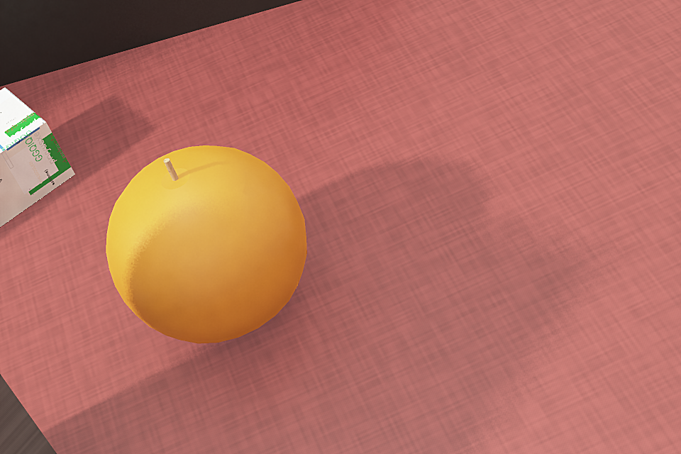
**Who is nearer to the camera, the spot at column 464, row 377 or the spot at column 21, row 22?**
spot at column 464, row 377

**distance camera the spot at column 108, row 206
[cm] Leave out the unit.**
66.6

**I'd like the distance from the camera to the spot at column 106, row 295. [cm] Leave out the unit.**
62.1

